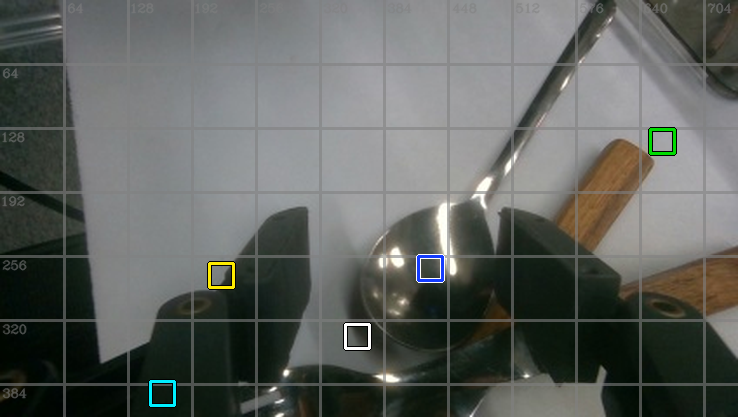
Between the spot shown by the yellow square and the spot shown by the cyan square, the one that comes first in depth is the spot shown by the cyan square.
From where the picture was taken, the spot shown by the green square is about 14.8 cm away.
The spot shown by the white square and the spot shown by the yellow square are 4.3 cm apart.
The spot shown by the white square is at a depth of 10.7 cm.
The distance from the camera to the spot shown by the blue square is 10.9 cm.
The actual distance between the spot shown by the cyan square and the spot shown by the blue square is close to 7.7 cm.
